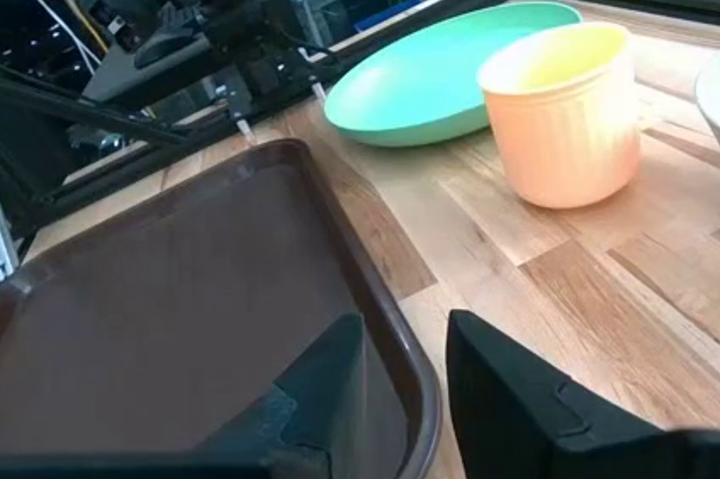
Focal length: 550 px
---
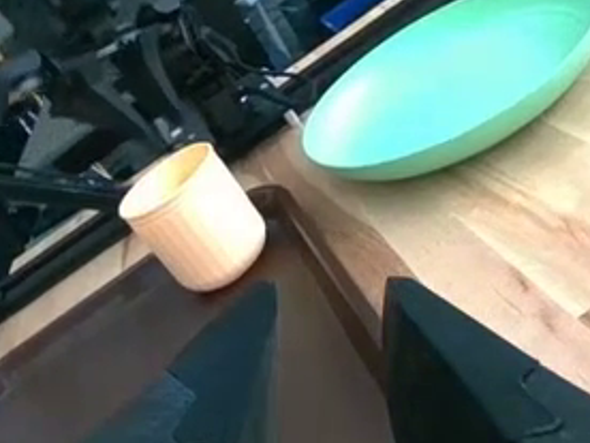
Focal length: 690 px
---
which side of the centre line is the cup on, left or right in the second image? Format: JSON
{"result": "left"}

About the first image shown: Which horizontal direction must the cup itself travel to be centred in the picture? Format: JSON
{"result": "left"}

